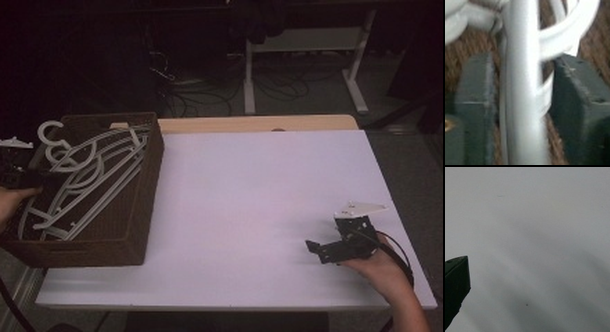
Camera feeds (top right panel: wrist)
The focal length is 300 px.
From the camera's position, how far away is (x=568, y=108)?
90mm

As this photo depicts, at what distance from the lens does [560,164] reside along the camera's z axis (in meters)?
0.210

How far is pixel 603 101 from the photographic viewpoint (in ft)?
0.265

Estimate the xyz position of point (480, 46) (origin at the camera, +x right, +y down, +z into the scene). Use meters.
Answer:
(-0.036, -0.027, 0.230)

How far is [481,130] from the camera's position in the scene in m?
0.078

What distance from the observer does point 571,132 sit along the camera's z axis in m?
0.087

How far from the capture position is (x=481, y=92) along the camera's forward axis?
8.3 centimetres

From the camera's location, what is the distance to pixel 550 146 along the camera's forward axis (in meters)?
0.215

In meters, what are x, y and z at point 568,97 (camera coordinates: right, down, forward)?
(0.012, 0.004, 0.090)

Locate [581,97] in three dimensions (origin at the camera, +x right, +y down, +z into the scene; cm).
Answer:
(1.4, 0.4, 8.2)

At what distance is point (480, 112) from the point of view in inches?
3.08

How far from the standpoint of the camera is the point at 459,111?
78mm
